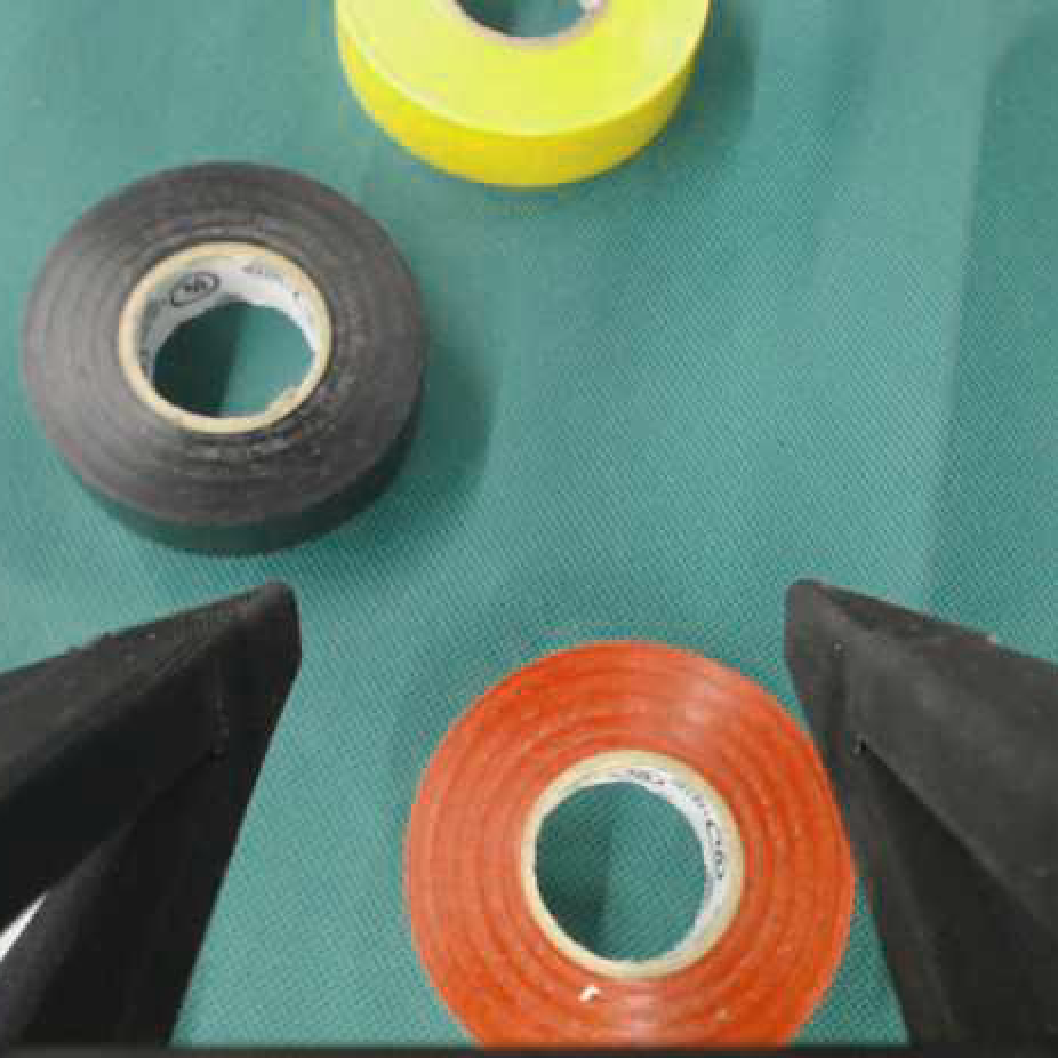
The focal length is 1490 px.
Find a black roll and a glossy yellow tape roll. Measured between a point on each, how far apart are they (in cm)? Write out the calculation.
Black roll: pixel (188, 241), depth ~ 26.2 cm
Glossy yellow tape roll: pixel (499, 108), depth ~ 27.5 cm
Difference across the image ~ 6.1 cm
Depth difference = 27.5 - 26.2 = 1.3 cm
Straight-line distance = sqrt(difference across the image**2 + depth difference**2) = sqrt(6.1**2 + 1.3**2) = 6.2 cm
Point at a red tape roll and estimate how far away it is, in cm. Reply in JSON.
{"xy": [656, 718], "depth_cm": 24.5}
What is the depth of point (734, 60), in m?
0.305
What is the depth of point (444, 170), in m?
0.291
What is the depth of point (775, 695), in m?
0.266
